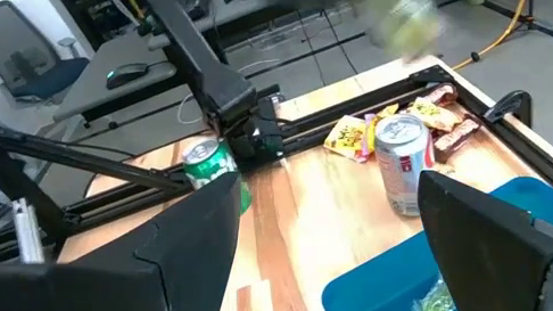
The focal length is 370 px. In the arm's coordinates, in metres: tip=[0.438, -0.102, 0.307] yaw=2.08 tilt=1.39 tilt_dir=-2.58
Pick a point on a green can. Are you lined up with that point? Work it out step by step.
Green can: pixel (207, 156)
Where the gripper would land if it went straight down: below the picture
Offset right in the picture ≈ -0.196 m
Offset up in the picture ≈ 0.320 m
Picture right, in the arm's axes = (cos(yaw), sin(yaw)) = (cos(2.08), sin(2.08)) = (-0.487, 0.873)
Picture up, in the arm's axes = (-sin(yaw), cos(yaw)) = (-0.873, -0.487)
Move = offset right * picture right + offset up * picture up = -0.196 * (-0.487, 0.873) + 0.320 * (-0.873, -0.487) = (-0.184, -0.327) m
Target = tip + move = (0.438, -0.102) + (-0.184, -0.327) = (0.254, -0.429) m
Length of the move = sqrt((-0.184)^2 + (-0.327)^2) = 0.375 m
Lined up (within 0.02 m)? 0.375 >= 0.02, so no
